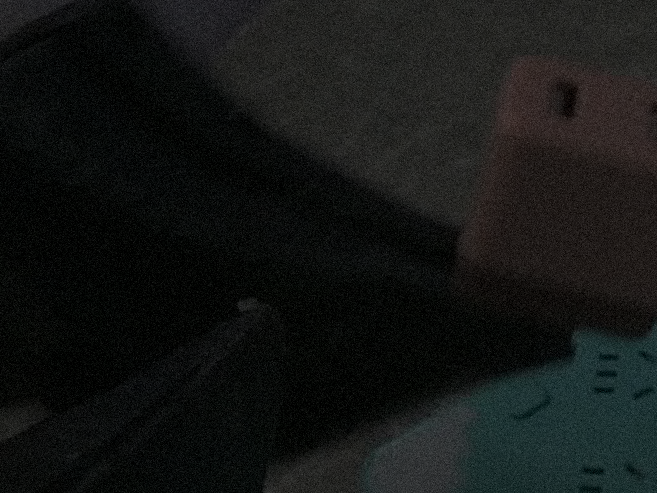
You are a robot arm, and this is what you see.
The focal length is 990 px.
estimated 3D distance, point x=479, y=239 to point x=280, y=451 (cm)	7
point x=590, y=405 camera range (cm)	34
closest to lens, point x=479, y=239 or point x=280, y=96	point x=479, y=239
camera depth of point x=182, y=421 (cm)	11
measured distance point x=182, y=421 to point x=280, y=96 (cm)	54
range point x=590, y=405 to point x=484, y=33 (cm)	27
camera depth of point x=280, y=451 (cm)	22
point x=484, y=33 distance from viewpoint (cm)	54
